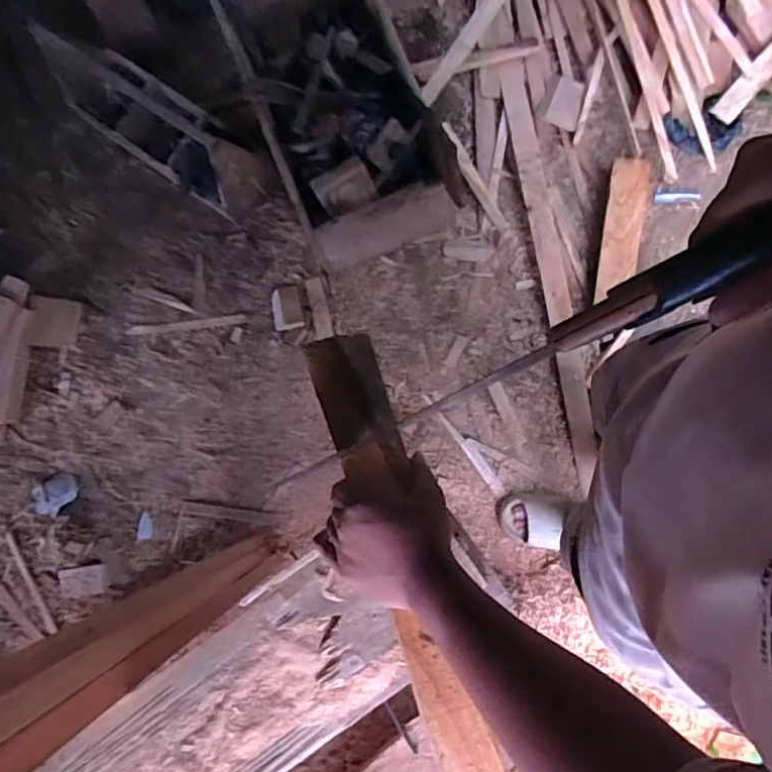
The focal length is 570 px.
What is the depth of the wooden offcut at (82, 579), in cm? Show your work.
Endpoints: (58, 586), (107, 577)
True size ≈ 11.0 cm
Size in pixels = sqrt((107 - 58)^2 + (586 - 577)^2) = 50 px
Distance from the camera = focal length * true size / size in pixels = 570 * 11.0 / 50 = 125.4 cm
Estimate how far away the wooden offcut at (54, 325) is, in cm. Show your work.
Endpoints: (28, 322), (81, 322)
True size ≈ 12.3 cm
Size in pixels = 81 - 28 = 53 px
Distance from the camera = focal length * true size / size in pixels = 570 * 12.3 / 53 = 132.3 cm
